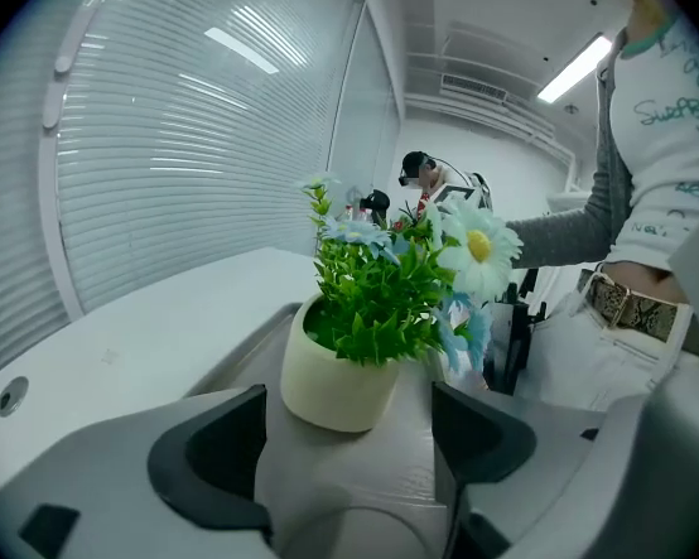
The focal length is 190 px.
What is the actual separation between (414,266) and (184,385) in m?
0.24

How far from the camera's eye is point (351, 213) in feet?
3.42

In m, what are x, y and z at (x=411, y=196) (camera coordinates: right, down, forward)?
(0.970, -1.316, 2.799)

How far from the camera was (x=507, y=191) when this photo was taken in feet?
7.77

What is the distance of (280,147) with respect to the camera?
64.9 cm

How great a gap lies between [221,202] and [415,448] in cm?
70.6

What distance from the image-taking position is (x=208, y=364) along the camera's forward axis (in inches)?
6.88

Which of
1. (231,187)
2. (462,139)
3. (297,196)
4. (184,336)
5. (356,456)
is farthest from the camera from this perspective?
(462,139)

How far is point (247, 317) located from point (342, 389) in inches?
8.25

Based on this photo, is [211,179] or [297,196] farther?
[297,196]

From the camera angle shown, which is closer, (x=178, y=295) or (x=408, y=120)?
(x=178, y=295)

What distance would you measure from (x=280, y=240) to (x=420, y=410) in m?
0.84

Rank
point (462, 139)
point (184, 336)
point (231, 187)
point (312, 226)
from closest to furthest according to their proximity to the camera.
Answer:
point (184, 336), point (231, 187), point (312, 226), point (462, 139)

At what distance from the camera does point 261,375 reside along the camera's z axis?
0.576 feet

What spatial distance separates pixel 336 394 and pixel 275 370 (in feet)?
0.31

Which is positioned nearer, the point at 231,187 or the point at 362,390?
the point at 362,390

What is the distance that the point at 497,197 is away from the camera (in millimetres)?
2439

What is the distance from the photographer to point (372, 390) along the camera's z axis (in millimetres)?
127

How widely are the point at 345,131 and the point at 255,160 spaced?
30.58 inches

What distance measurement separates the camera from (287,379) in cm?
14.3

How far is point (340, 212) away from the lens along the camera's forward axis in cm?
137.9

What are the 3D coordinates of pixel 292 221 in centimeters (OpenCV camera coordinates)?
(-27.4, -28.0, 87.9)

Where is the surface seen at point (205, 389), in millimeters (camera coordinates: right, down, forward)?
(-138, 102, 138)
